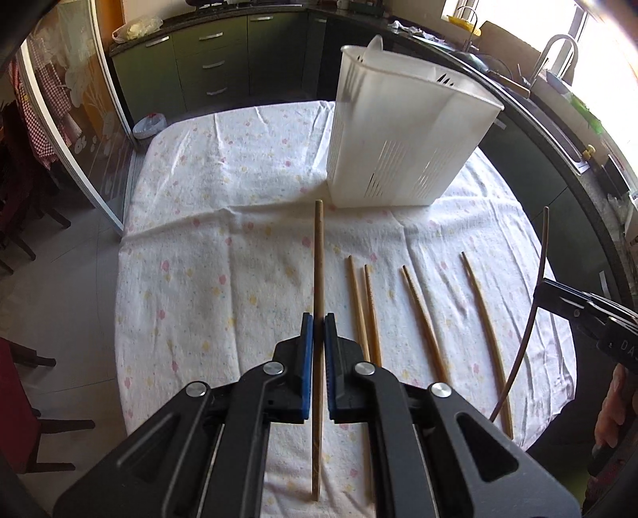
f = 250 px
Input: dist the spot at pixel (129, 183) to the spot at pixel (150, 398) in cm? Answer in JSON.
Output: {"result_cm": 143.6}
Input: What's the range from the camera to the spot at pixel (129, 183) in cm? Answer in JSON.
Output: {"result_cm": 106.9}
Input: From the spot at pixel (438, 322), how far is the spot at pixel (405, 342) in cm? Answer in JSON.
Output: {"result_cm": 4.1}
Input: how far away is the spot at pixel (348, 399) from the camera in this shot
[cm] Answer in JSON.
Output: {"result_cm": 6.8}
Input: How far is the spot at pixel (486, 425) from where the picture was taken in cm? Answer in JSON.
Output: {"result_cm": 4.3}
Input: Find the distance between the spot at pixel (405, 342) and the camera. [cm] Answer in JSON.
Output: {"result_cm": 20.1}
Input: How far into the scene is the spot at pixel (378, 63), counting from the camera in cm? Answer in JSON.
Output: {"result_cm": 14.9}
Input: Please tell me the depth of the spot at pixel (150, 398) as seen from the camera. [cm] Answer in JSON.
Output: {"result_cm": 15.3}
